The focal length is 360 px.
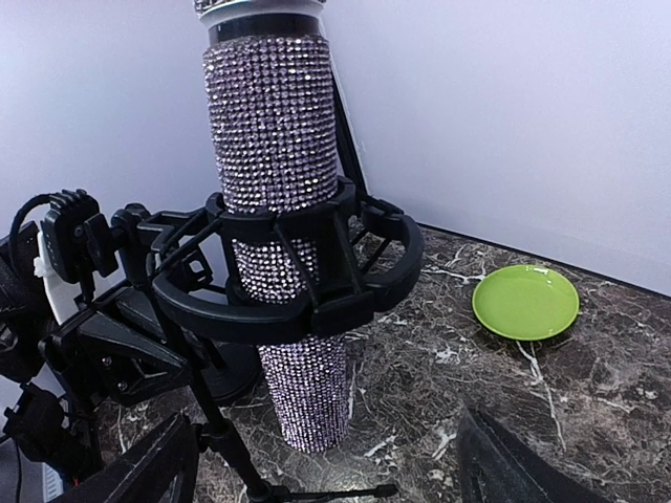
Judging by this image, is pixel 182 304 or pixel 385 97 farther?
pixel 385 97

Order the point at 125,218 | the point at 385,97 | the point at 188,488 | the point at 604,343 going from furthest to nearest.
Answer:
the point at 385,97
the point at 604,343
the point at 125,218
the point at 188,488

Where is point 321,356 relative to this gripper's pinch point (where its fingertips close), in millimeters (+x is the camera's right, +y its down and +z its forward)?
(-2, -11, 43)

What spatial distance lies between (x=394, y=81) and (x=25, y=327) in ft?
2.149

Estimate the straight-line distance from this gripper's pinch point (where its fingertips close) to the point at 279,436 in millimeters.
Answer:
342

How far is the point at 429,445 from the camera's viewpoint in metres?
0.325

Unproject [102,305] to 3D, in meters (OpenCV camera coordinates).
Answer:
(-0.146, 0.035, 0.202)

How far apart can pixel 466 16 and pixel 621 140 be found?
281 millimetres

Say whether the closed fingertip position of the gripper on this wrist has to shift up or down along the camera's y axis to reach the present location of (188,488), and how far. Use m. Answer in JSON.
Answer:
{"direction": "down", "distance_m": 0.018}

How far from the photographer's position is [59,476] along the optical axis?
0.355 metres

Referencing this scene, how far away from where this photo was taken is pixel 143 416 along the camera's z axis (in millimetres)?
460

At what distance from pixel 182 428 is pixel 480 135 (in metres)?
0.575

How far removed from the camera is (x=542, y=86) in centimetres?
39.7

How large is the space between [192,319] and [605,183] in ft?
1.743

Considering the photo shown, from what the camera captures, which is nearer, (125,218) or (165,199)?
(125,218)

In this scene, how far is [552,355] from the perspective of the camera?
1.184 feet

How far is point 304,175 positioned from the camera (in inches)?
4.14

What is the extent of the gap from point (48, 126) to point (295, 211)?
58.1 cm

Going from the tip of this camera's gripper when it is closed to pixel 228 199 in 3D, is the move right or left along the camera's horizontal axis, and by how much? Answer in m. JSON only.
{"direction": "left", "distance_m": 0.032}

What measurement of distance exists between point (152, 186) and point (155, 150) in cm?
6.3

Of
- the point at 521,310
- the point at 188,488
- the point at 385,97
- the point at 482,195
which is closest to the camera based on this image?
the point at 188,488

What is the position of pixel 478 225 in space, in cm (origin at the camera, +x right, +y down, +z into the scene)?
(28.3, -4.9, 62.5)

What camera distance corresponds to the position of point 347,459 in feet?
1.112

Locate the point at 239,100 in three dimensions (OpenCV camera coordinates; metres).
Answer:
(-0.025, -0.043, 0.094)

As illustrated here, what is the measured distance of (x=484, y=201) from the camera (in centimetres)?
58.8

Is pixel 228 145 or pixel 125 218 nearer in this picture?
pixel 228 145

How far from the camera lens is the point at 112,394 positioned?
0.651 feet
